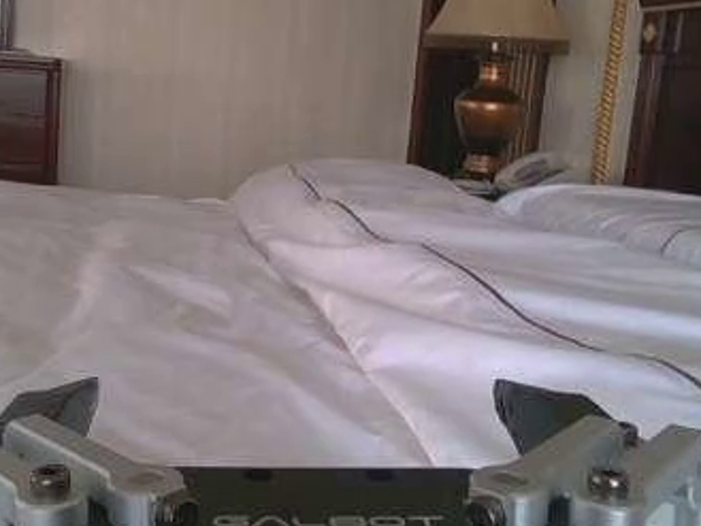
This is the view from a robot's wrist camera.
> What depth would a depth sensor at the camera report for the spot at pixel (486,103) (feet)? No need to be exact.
Close to 8 ft.
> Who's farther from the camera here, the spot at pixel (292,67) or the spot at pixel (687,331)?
My answer is the spot at pixel (292,67).
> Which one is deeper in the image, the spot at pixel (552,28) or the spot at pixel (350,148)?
Looks like the spot at pixel (350,148).
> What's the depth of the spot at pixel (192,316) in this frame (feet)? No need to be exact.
3 ft from the camera.
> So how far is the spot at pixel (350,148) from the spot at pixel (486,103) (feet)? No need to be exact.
They're about 4 ft apart.
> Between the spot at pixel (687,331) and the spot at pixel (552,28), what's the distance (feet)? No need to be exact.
Roughly 6 ft.
